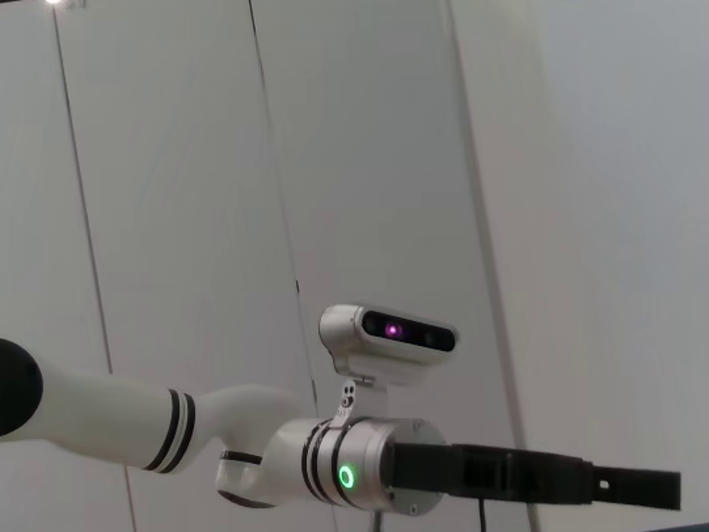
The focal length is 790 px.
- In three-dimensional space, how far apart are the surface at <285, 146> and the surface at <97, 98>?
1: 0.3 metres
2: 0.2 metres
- 1
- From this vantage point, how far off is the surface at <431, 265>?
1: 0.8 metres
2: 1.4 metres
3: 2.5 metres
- 2
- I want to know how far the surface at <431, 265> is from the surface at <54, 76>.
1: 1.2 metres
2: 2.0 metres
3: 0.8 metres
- 3
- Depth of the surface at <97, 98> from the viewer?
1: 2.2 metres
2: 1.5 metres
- 2
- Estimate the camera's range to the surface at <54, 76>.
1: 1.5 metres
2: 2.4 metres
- 1
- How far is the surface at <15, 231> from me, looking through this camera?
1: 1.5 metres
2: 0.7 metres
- 1
